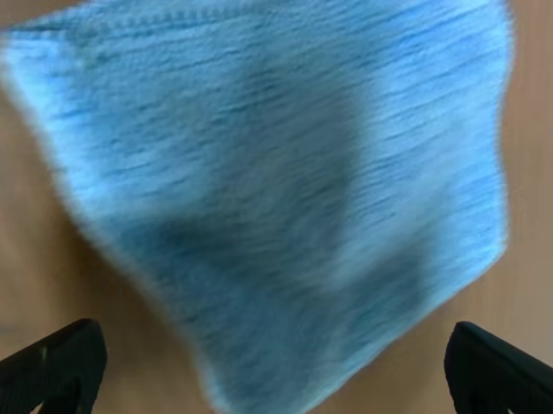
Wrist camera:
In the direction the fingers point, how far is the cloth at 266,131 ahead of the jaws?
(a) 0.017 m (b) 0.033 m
b
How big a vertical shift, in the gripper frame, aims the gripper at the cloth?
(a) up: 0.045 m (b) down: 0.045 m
a
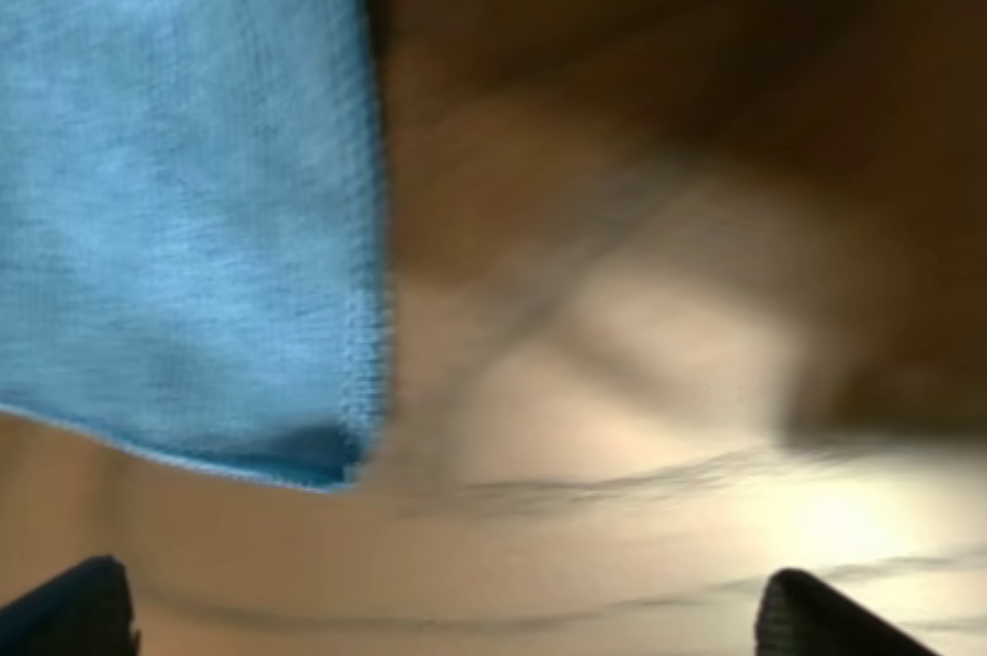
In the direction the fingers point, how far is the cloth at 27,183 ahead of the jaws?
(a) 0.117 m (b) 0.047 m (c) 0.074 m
c
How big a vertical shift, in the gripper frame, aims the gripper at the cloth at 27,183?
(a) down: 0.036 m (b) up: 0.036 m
b
